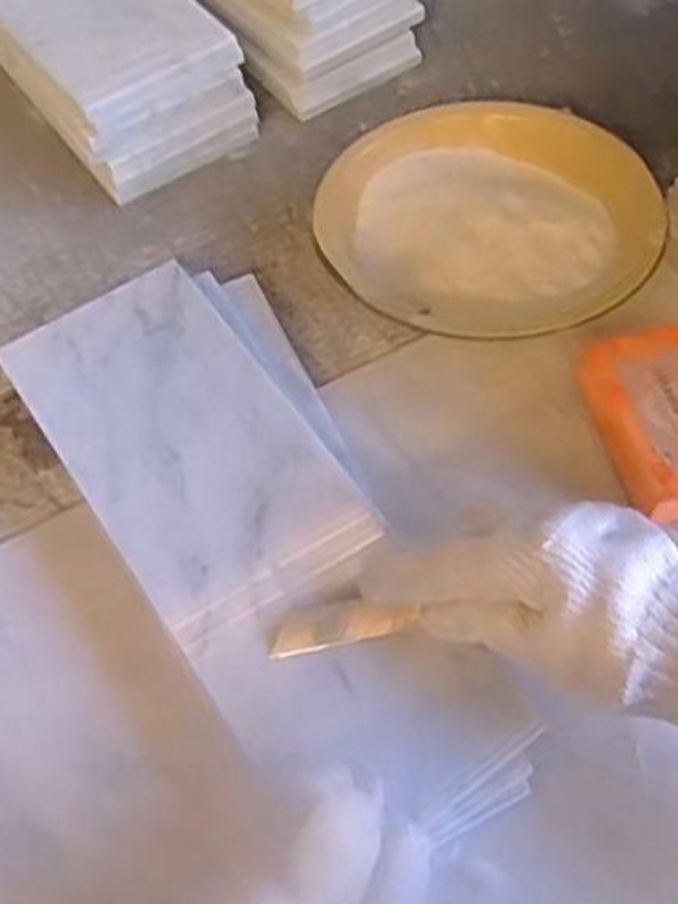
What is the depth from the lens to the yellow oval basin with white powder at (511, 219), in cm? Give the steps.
Edges: (312, 219), (668, 219)
True span parallel to the image plane: about 20.2 cm
Span in pixels = 668 - 312 = 356 px
Focal length: about 940 px
Distance from the camera = focal length * true span / span in pixels = 940 * 20.2 / 356 = 53.3 cm
